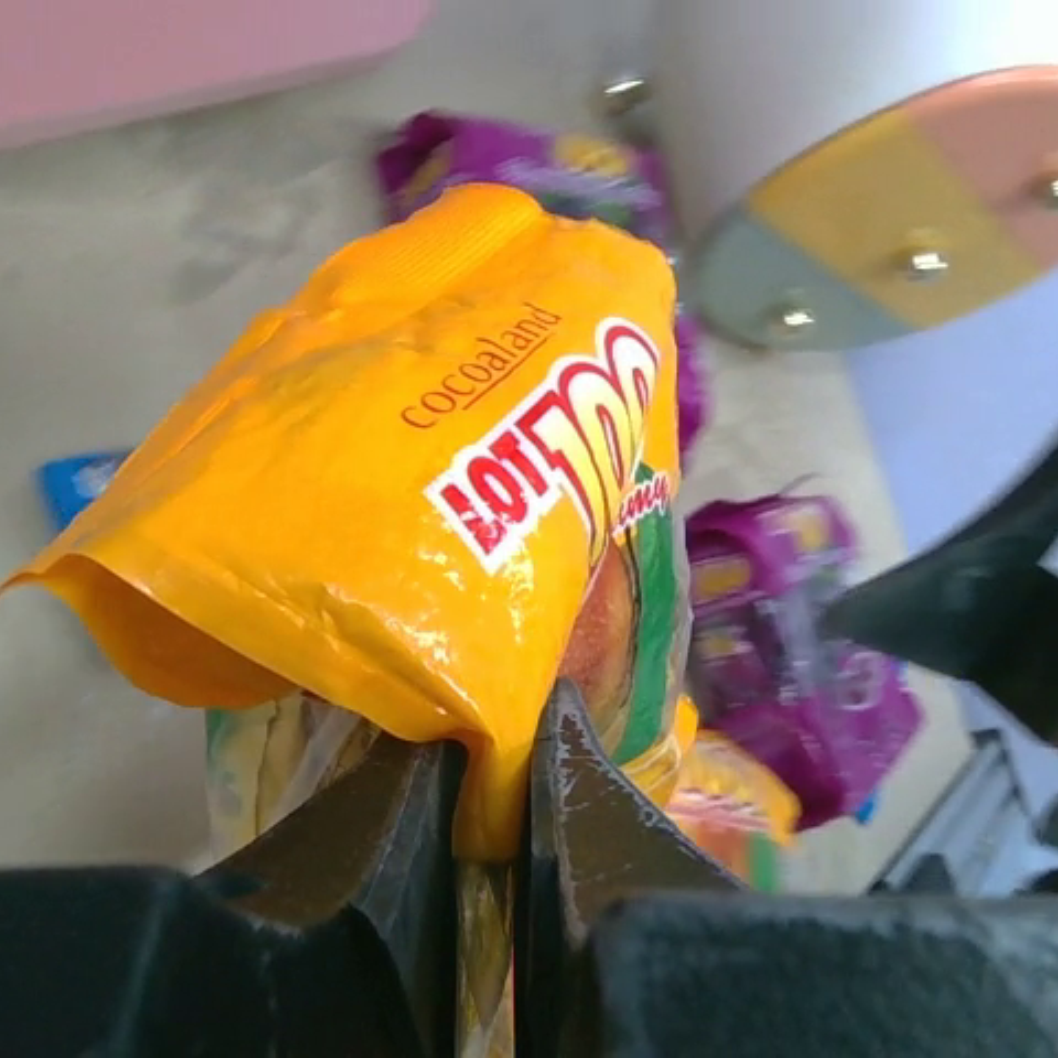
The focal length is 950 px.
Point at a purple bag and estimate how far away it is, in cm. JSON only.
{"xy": [801, 695], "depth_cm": 44.6}
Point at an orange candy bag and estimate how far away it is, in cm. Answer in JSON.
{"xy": [384, 512], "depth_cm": 11.1}
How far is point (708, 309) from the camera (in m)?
0.561
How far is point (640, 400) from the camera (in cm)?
15.2
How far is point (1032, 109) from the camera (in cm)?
41.9
